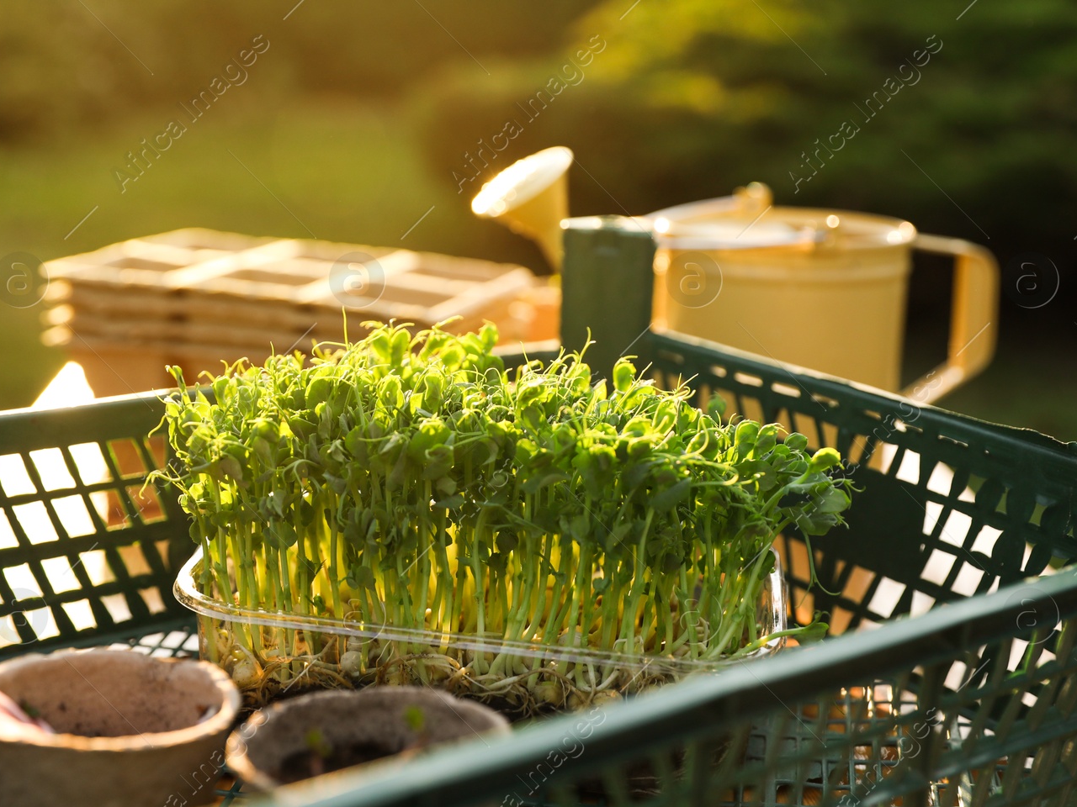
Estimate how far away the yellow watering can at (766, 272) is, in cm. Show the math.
Endpoints: (481, 186), (997, 335)
True size: about 22.8 cm
Size in the image = sqrt((997 - 481)^2 + (335 - 186)^2) = 537 px
Focal length: about 3320 px
Depth = focal length * true size / size in the image = 3320 * 22.8 / 537 = 141.0 cm
